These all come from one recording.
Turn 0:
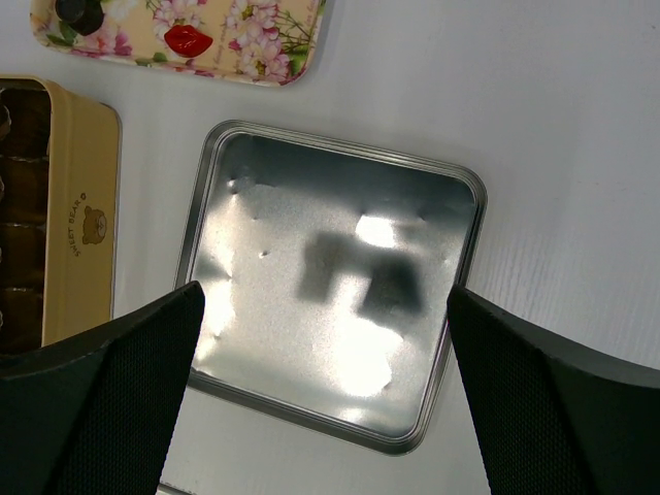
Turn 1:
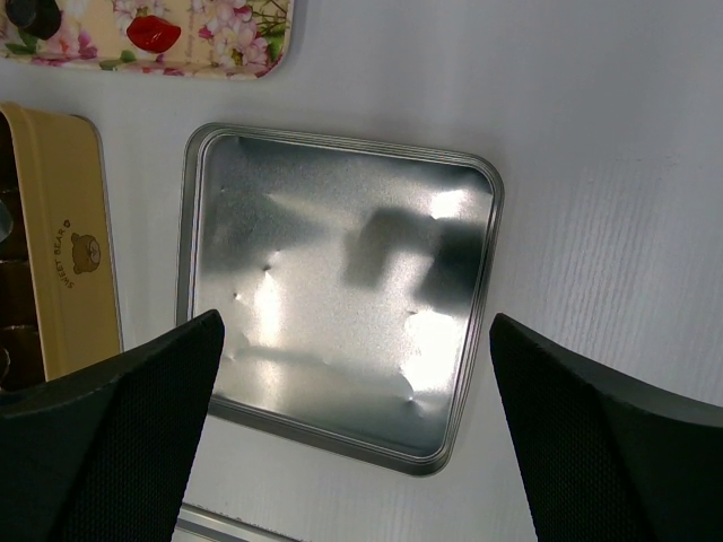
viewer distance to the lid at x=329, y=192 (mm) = 255
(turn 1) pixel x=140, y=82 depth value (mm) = 276
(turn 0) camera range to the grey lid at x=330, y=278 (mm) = 267
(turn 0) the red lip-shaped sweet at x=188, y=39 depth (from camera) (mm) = 268
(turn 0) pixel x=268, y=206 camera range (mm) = 273
